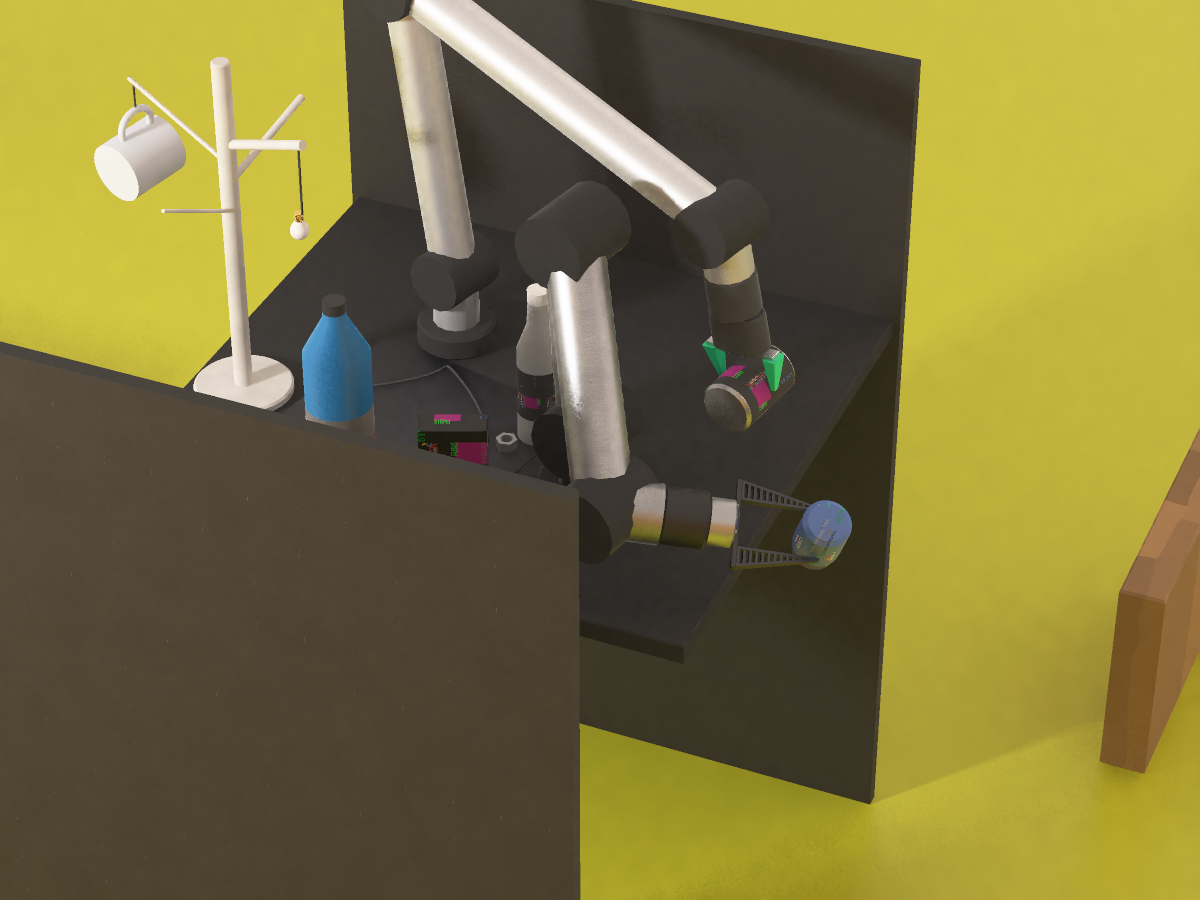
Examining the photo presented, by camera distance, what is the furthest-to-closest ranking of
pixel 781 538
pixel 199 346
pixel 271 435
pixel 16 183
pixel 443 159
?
pixel 16 183 → pixel 199 346 → pixel 781 538 → pixel 443 159 → pixel 271 435

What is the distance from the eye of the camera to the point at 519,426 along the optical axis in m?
4.575

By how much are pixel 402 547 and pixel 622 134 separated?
0.765 metres

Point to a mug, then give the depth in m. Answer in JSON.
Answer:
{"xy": [139, 155], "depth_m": 4.539}

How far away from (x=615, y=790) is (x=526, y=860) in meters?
1.369

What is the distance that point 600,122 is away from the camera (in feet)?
14.242

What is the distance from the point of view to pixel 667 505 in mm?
4207

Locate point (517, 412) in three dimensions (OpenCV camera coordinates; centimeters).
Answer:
(-11.0, -5.0, 457.2)

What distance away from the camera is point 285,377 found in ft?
15.359

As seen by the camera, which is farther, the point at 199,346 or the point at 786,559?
the point at 199,346

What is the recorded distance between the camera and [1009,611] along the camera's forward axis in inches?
226.10

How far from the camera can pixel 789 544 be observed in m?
5.125

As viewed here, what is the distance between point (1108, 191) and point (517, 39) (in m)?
2.661

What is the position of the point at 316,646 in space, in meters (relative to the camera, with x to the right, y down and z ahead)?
(-0.328, 0.227, 3.958)

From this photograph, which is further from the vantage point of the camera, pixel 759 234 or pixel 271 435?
pixel 759 234

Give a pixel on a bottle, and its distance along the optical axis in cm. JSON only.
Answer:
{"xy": [534, 364], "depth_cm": 449.6}

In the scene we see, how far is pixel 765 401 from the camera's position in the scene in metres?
4.403

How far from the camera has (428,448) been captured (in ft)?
14.187

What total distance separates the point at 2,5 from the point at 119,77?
42.8 cm
